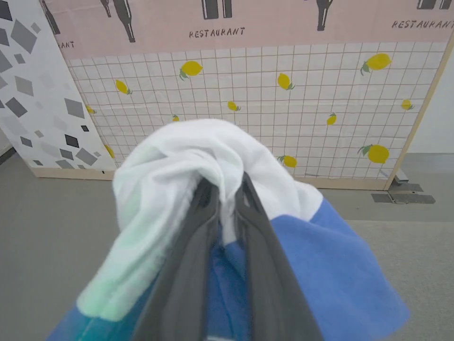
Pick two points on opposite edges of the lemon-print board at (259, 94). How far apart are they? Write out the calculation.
Physical size ≈ 125.0 cm
Endpoints: (81, 94), (429, 94)
Size in the image = 429 − 81 = 348 px
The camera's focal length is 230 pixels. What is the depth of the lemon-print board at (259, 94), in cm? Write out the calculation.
Distance = focal length × physical size / size in the image = 230 × 125.0 / 348 = 82.6 cm
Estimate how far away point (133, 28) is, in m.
0.740
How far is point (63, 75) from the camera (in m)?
0.874
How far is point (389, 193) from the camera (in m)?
1.008
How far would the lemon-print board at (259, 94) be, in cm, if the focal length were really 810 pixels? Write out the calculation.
Distance = focal length × physical size / size in the image = 810 × 125.0 / 348 = 290.9 cm
